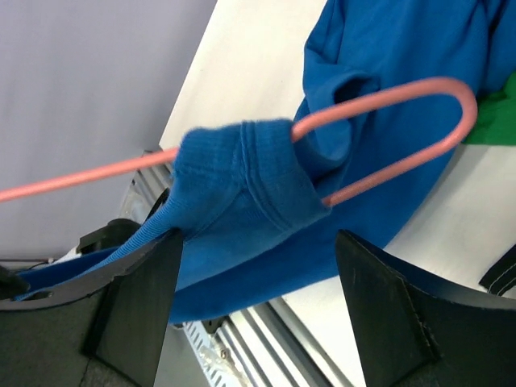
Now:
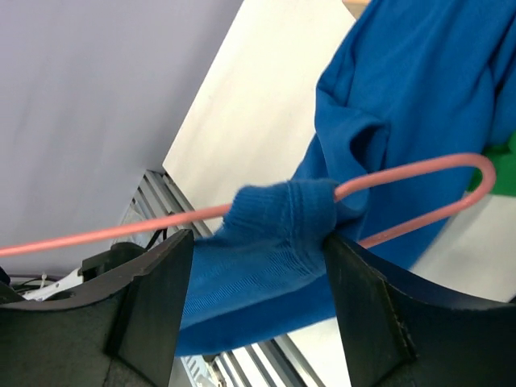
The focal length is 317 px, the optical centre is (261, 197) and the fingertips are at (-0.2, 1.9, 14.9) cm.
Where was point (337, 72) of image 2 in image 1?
[326, 29]
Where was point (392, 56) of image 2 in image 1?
[381, 6]
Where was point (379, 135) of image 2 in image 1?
[366, 88]
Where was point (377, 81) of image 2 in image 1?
[367, 34]
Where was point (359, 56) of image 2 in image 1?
[348, 10]
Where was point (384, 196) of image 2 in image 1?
[369, 146]
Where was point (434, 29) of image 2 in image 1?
out of view
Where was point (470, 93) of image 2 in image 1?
[462, 34]
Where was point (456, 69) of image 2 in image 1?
[447, 10]
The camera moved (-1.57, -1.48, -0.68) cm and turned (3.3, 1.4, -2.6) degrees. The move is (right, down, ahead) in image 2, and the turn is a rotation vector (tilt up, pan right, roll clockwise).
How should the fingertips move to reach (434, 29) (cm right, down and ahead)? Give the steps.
Same point in image 1: out of view, so can't triangulate
Depth by eye ≈ 22.9 cm
Right of the camera ≈ 12.8 cm
Down from the camera ≈ -12.3 cm
Offset = (right, down, depth) − fingertips = (12.8, -12.3, 22.9) − (-0.2, 1.9, 14.9) = (13.0, -14.2, 8.0) cm
Between the fingers? no
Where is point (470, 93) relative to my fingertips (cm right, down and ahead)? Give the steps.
Same point in image 1: (462, 34)
Lens distortion: small
Without the rotation = (462, 34) rotated by (-3.3, -1.4, 2.6) degrees = (453, 67)
Disparity in y = 67 − 93 = -26 px
Pixels from centre = 67 − 197 = -130 px
Depth = (focal length × move down − pixels from centre × move ahead) / disparity = (317 × (-1.48) − (-130) × (-0.68)) / (-26) = (-469.16 − 88.4) / (-26) = -557.56 / (-26) = 21.4 cm
Right of the camera ≈ 14.3 cm
Down from the camera ≈ -7.1 cm
Offset = (right, down, depth) − fingertips = (14.3, -7.1, 21.4) − (-0.2, 1.9, 14.9) = (14.5, -9.0, 6.5) cm
Between the fingers? no
